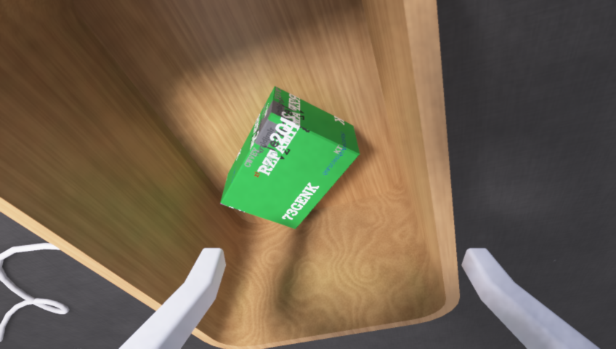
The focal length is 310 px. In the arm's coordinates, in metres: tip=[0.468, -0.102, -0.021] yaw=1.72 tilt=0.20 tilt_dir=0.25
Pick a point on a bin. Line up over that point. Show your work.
Bin: pixel (172, 129)
Spot straight below the gripper: (334, 180)
Error right in the picture: about -0.091 m
Error up in the picture: about 0.015 m
Picture right, in the arm's axes = (cos(yaw), sin(yaw)) = (cos(1.72), sin(1.72)) = (-0.149, 0.989)
Picture up, in the arm's axes = (-sin(yaw), cos(yaw)) = (-0.989, -0.149)
Move = error right * picture right + error up * picture up = -0.091 * (-0.149, 0.989) + 0.015 * (-0.989, -0.149) = (-0.001, -0.092) m
New position = tip + move = (0.468, -0.102) + (-0.001, -0.092) = (0.467, -0.194) m
Length of the move = sqrt((-0.001)^2 + (-0.092)^2) = 0.092 m
Already lined up (within 0.02 m)? 0.092 >= 0.02, so no
